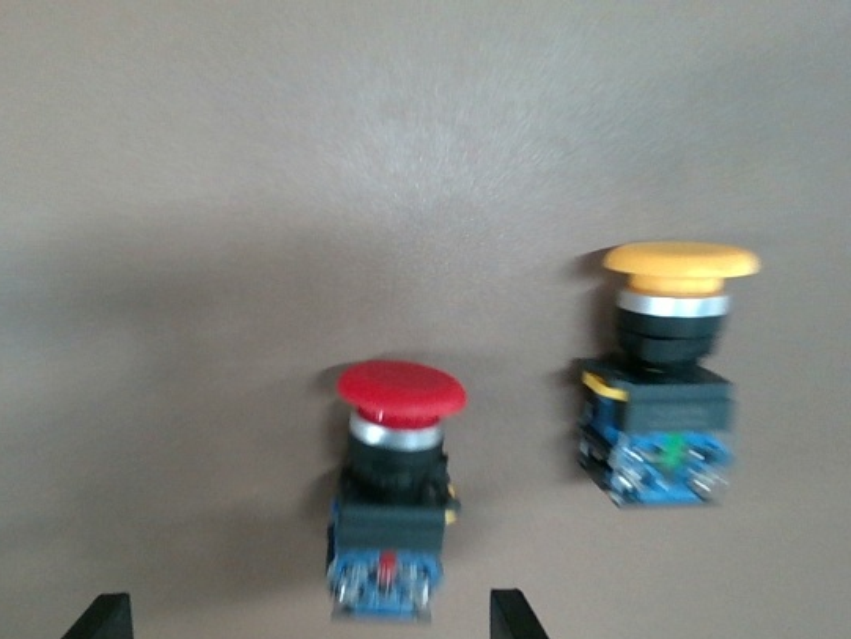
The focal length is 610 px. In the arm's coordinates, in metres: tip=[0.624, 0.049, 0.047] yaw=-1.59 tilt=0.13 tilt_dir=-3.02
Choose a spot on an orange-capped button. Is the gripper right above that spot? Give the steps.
Orange-capped button: at (663, 378)
Going straight down, the gripper lands at: (316, 518)
Gap right in the picture ≈ 0.104 m
Gap up in the picture ≈ 0.054 m
Picture right, in the arm's axes = (cos(yaw), sin(yaw)) = (cos(-1.59), sin(-1.59)) = (-0.019, -1.000)
Picture up, in the arm's axes = (-sin(yaw), cos(yaw)) = (1.000, -0.019)
Move = gap right * picture right + gap up * picture up = 0.104 * (-0.019, -1.000) + 0.054 * (1.000, -0.019) = (0.052, -0.105) m
New position = tip + move = (0.624, 0.049) + (0.052, -0.105) = (0.676, -0.056) m
Distance to move = sqrt(0.052^2 + (-0.105)^2) = 0.117 m
Lined up (within 0.02 m)? 0.117 >= 0.02, so no
